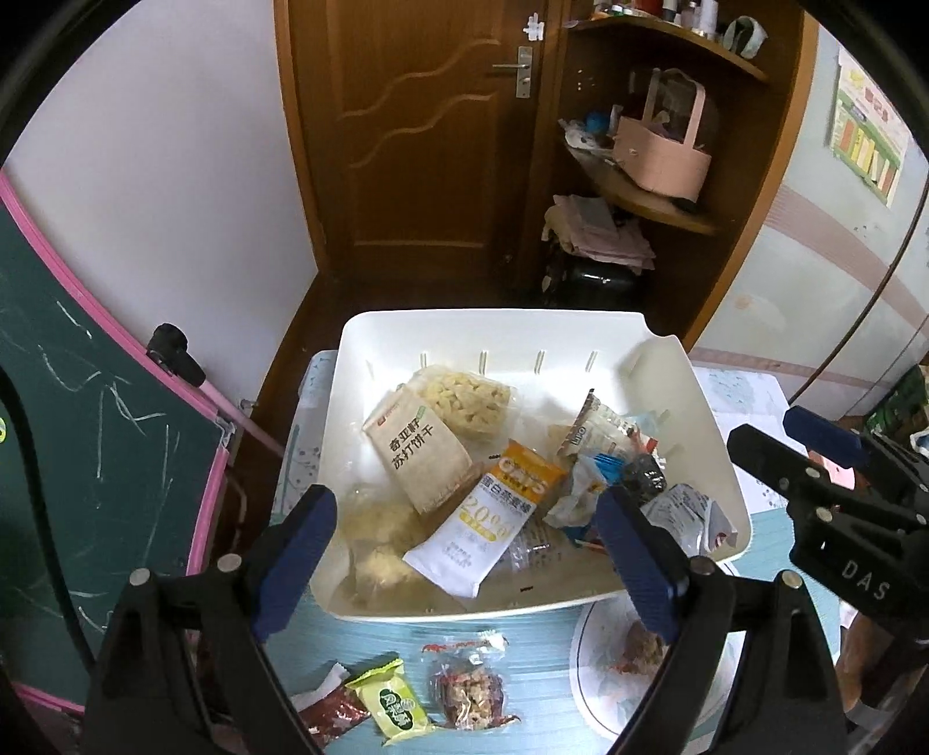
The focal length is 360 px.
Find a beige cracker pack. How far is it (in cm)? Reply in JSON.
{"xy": [421, 450], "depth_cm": 27.5}
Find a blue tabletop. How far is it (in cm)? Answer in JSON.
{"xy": [523, 633], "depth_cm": 23.2}
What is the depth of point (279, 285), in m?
1.111
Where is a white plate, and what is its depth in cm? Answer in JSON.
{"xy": [598, 656], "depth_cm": 21.6}
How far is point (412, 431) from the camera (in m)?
0.286
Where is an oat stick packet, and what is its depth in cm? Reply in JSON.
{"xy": [493, 522], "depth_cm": 22.3}
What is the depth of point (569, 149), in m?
0.799
